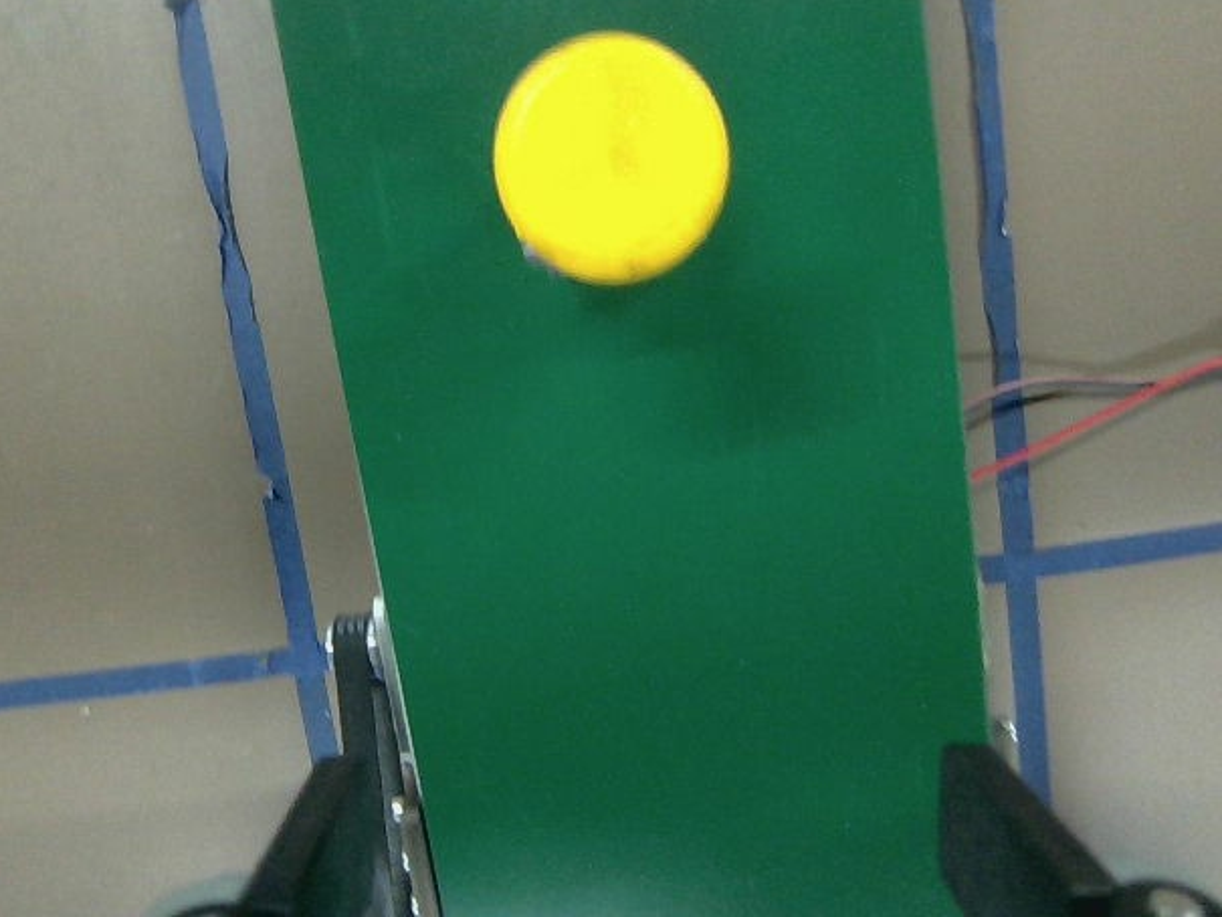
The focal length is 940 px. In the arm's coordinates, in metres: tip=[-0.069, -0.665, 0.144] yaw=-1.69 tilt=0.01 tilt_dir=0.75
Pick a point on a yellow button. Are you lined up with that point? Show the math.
Yellow button: at (608, 134)
Spot straight below the gripper: (630, 626)
Offset right in the picture ≈ -0.005 m
Offset up in the picture ≈ 0.114 m
Picture right, in the arm's axes = (cos(yaw), sin(yaw)) = (cos(-1.69), sin(-1.69)) = (-0.119, -0.993)
Picture up, in the arm's axes = (-sin(yaw), cos(yaw)) = (0.993, -0.119)
Move = offset right × picture right + offset up × picture up = -0.005 × (-0.119, -0.993) + 0.114 × (0.993, -0.119) = (0.114, -0.009) m
New position = tip + move = (-0.069, -0.665) + (0.114, -0.009) = (0.045, -0.674) m
Length of the move = √(0.114² + (-0.009)²) = 0.114 m
Lined up (within 0.02 m)? 0.114 ≥ 0.02, so no
